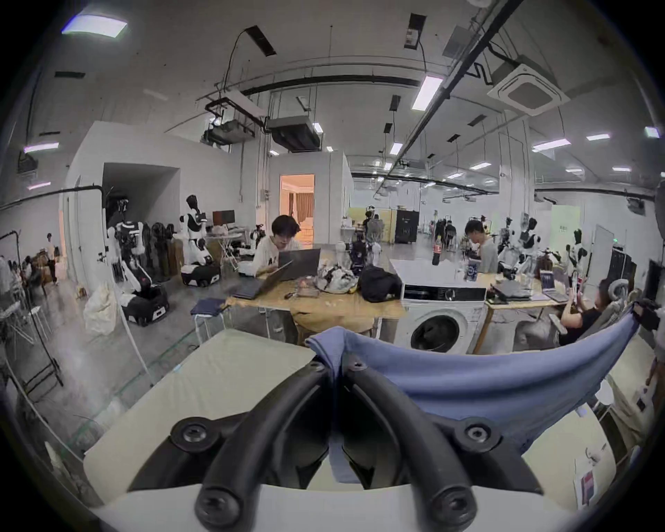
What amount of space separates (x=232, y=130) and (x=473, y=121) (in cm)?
791.8

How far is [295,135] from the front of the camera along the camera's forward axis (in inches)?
165.61

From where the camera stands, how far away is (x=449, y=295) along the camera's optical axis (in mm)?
1033

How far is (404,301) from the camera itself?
1083mm

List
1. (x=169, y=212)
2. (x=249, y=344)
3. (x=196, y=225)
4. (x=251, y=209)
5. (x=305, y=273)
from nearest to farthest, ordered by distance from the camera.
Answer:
(x=249, y=344), (x=305, y=273), (x=196, y=225), (x=169, y=212), (x=251, y=209)

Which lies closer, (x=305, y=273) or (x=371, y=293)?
(x=371, y=293)

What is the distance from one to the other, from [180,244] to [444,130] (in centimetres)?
969.5

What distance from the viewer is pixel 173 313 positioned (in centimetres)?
202.1

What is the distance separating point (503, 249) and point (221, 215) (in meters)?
7.14

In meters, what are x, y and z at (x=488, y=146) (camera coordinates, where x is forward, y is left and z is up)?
(4.589, -5.411, 4.177)

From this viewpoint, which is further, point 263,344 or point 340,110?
point 340,110

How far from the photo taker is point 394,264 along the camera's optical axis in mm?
1443

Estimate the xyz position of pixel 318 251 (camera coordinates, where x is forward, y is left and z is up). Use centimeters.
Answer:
(139.3, 10.2, 10.7)

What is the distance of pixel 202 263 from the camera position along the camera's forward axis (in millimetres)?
2906

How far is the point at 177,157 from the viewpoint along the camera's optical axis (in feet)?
9.85

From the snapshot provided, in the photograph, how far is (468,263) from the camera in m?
1.06

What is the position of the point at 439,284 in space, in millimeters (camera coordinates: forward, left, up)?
(1043, -621, -106)

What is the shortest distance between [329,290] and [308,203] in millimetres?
5582

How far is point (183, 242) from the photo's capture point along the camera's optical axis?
358.4cm

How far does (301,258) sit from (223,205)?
466.7cm

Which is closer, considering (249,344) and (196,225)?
(249,344)

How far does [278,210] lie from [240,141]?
2479 millimetres

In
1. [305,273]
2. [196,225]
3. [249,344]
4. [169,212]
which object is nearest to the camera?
[249,344]
